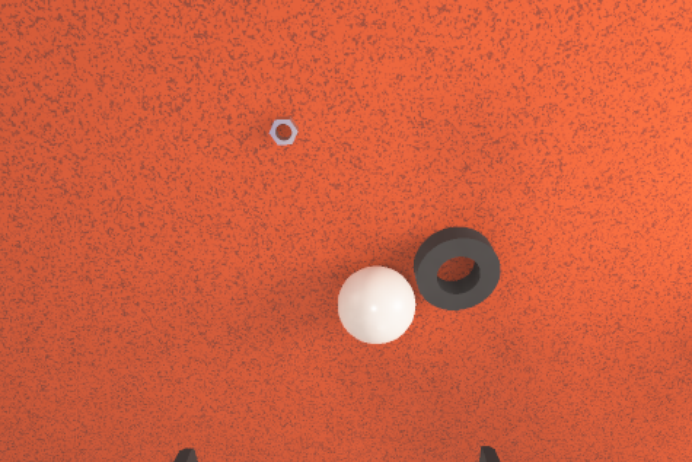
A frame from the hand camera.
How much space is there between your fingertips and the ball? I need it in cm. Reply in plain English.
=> The gap is 21.9 centimetres.
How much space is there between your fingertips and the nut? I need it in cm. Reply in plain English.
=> The gap is 24.9 centimetres.
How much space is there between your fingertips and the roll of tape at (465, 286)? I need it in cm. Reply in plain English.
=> The gap is 27.6 centimetres.
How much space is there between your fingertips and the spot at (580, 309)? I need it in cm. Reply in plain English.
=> The gap is 34.4 centimetres.
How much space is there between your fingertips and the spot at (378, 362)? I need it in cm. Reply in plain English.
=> The gap is 31.2 centimetres.
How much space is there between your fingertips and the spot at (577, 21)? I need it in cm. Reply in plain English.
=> The gap is 30.1 centimetres.
